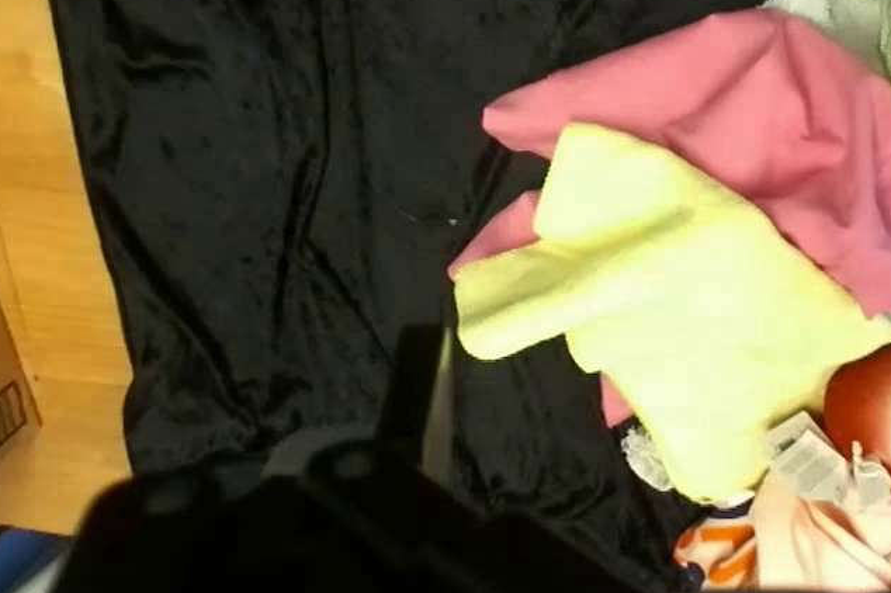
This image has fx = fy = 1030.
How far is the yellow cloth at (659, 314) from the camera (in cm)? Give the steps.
True span ≈ 16.5 cm
Endpoints: (534, 221), (791, 413)
Span in pixels = sqrt((791 - 534)^2 + (413 - 221)^2) = 321 px
Depth = focal length * true span / span in pixels = 1030 * 16.5 / 321 = 52.9 cm
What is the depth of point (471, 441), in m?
0.706
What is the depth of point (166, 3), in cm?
62.2
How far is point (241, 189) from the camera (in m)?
0.665
